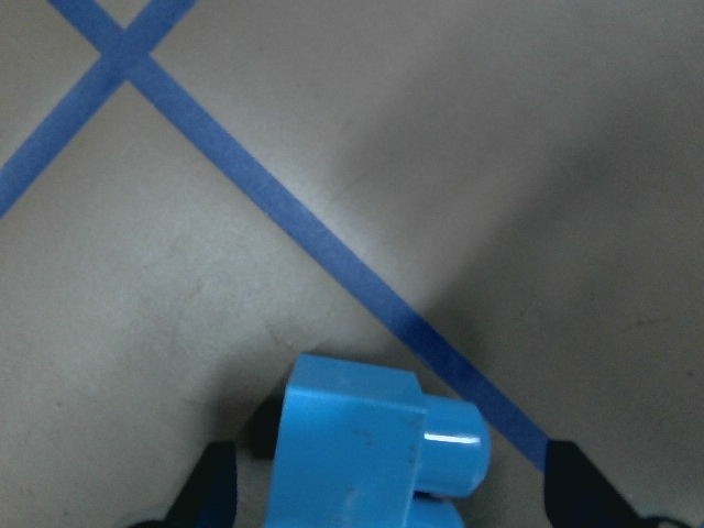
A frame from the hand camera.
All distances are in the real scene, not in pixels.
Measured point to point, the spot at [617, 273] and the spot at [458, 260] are 2 inches apart.
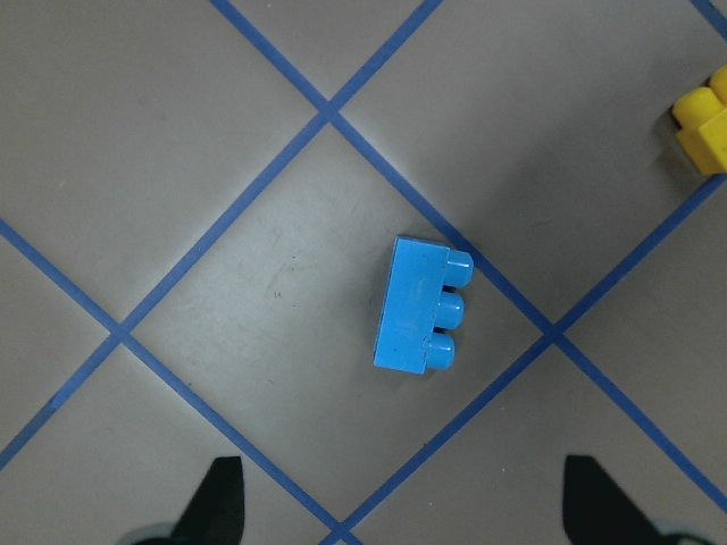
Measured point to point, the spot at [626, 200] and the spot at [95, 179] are 16 inches apart.
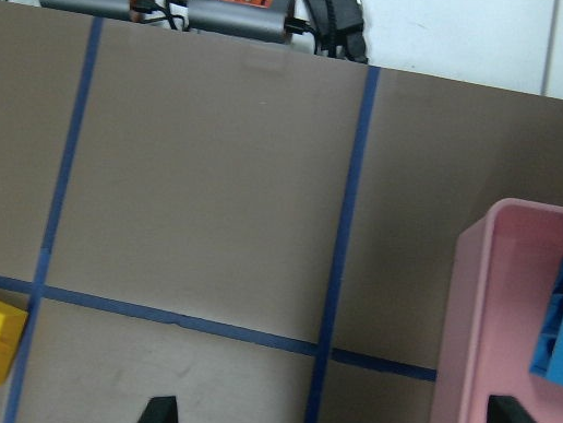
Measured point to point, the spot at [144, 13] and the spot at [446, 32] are 12 inches apart.
